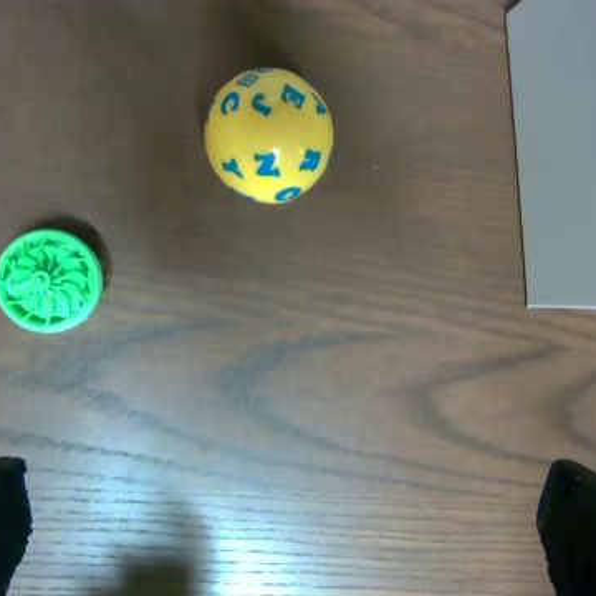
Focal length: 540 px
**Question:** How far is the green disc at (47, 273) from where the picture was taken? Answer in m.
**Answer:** The green disc at (47, 273) sits about 0.266 m away.

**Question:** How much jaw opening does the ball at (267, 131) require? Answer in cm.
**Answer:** That'd be about 6.2 cm.

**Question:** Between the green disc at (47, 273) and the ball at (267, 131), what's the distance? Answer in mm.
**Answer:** Somewhere around 129 mm.

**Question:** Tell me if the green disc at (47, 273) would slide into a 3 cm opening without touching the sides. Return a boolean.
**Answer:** false

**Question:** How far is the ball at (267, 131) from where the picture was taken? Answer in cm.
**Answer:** That's 24.6 cm.

